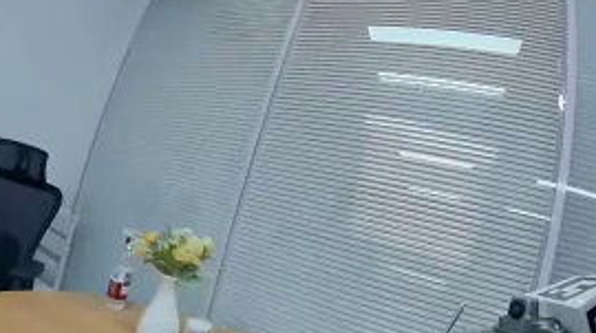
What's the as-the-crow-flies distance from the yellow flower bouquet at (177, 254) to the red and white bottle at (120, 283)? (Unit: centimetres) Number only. 33.1
